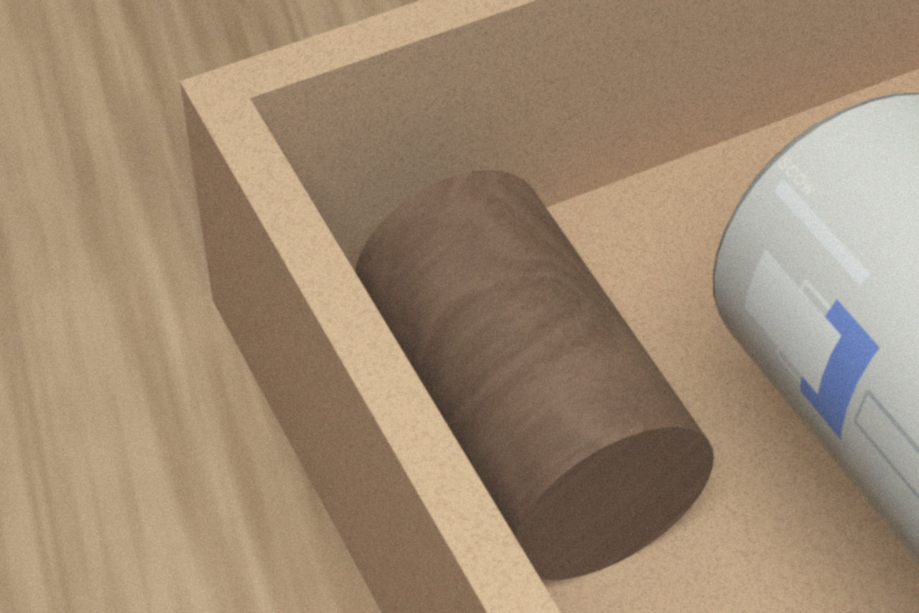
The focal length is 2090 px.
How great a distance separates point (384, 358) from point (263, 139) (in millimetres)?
65

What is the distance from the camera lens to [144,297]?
0.514m

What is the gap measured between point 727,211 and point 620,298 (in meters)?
0.040

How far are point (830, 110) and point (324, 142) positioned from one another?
15.0 centimetres

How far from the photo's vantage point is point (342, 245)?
50.1cm

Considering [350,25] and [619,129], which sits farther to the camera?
[619,129]

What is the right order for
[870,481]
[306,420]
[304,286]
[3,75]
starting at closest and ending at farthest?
[870,481]
[304,286]
[306,420]
[3,75]

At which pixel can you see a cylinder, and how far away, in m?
[535,372], 0.435 m

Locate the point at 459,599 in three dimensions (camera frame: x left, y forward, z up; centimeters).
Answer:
(0.0, 38.5, -5.4)

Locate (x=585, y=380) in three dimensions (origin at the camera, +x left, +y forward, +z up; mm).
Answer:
(-26, 433, -15)

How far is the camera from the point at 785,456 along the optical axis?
479 mm

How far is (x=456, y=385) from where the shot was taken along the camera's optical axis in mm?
446

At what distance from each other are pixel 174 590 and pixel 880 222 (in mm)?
177

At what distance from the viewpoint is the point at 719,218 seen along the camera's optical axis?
0.525m

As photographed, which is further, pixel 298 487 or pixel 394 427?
pixel 298 487

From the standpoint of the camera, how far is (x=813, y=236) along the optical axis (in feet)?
1.297

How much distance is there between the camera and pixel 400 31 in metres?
0.464

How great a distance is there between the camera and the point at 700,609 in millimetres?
453
